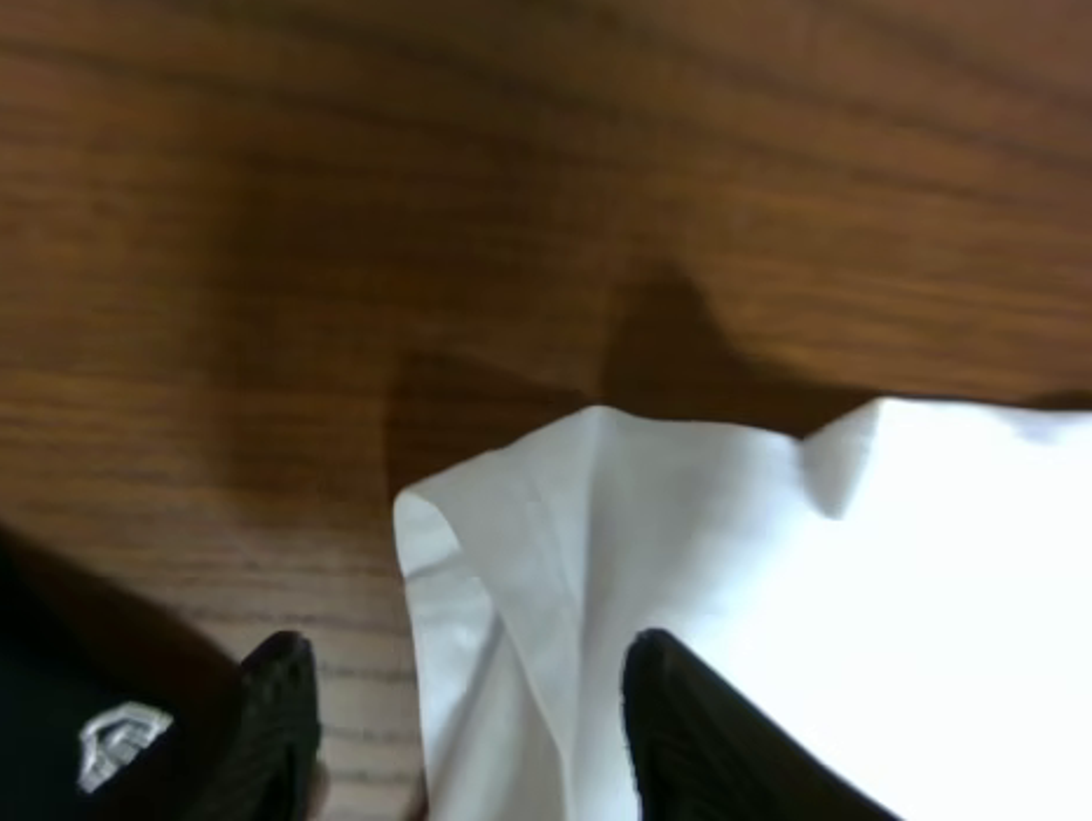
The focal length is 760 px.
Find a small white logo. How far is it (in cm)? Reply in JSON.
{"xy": [120, 735], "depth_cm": 13.3}
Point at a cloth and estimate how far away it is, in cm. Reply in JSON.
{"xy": [931, 573], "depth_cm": 18.0}
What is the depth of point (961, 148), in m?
0.165
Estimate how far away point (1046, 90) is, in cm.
16.7
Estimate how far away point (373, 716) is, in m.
0.155
